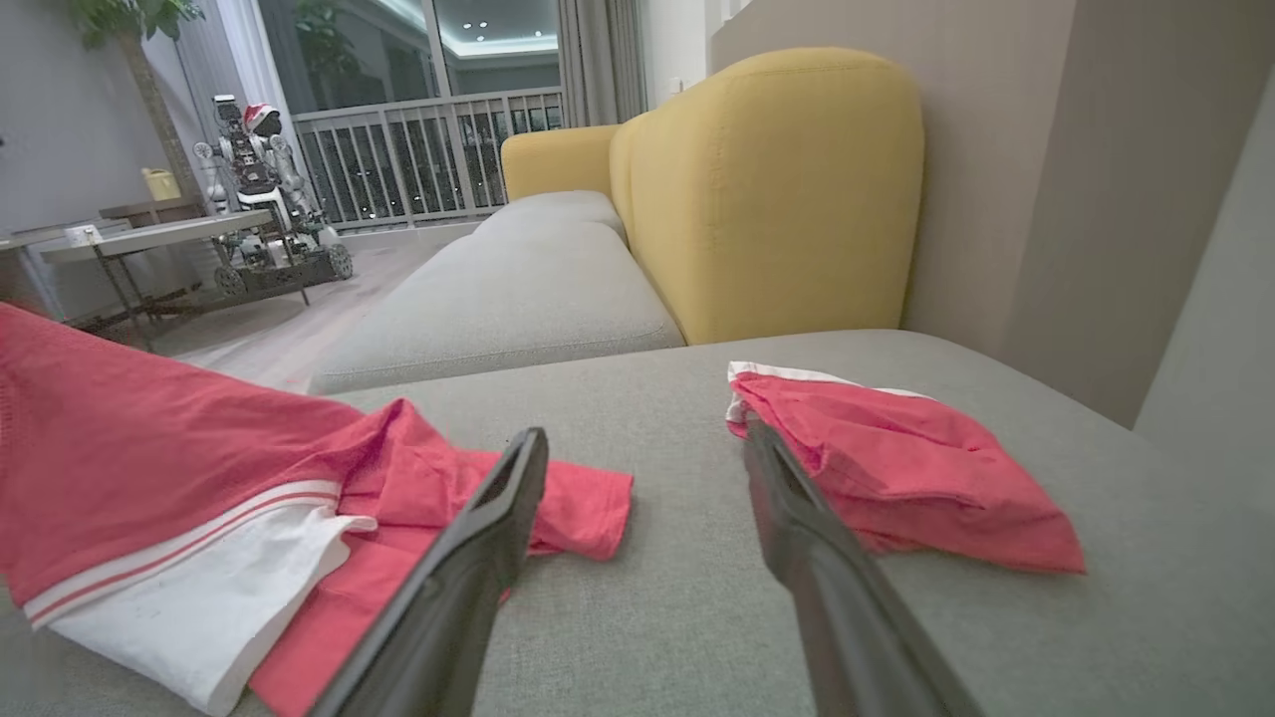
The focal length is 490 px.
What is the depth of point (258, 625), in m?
0.230
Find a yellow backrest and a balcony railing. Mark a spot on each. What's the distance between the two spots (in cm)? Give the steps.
Yellow backrest: pixel (768, 167), depth ≈ 59.6 cm
Balcony railing: pixel (400, 155), depth ≈ 361.1 cm
Difference across the image ≈ 228.8 cm
Depth difference = 361.1 − 59.6 = 301.5 cm
Distance = √(difference across the image² + depth difference²) = √(228.8² + 301.5²) = 378.5 cm
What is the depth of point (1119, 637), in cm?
20.5
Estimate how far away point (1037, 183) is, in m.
0.480
